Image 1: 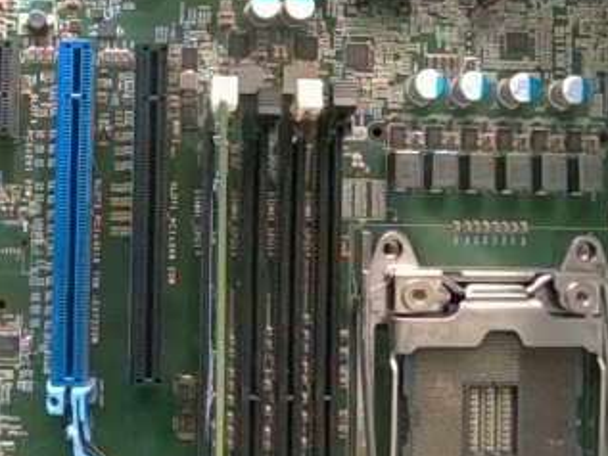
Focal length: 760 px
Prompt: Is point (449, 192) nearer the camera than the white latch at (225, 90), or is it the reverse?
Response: white latch at (225, 90)

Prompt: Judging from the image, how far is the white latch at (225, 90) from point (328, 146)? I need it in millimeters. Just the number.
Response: 35

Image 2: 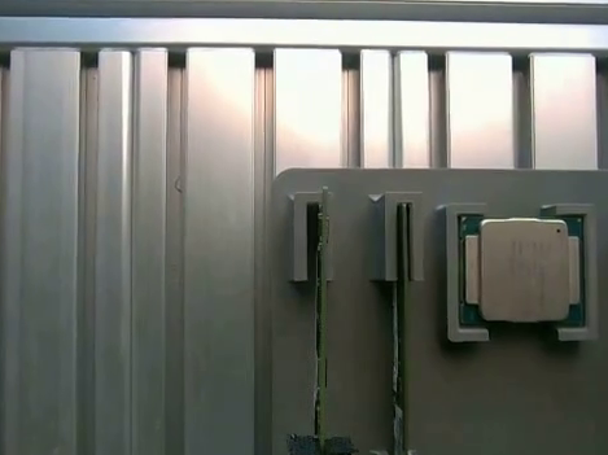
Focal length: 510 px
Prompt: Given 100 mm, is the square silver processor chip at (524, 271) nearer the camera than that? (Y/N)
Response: N

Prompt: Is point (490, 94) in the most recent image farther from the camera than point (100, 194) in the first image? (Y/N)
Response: Y

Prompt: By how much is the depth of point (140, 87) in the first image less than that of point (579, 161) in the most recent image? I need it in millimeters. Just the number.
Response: 44

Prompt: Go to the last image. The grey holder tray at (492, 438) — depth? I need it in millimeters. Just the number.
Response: 218

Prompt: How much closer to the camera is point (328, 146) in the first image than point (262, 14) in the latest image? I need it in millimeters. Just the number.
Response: 32

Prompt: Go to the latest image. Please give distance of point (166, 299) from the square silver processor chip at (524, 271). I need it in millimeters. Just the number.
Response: 155

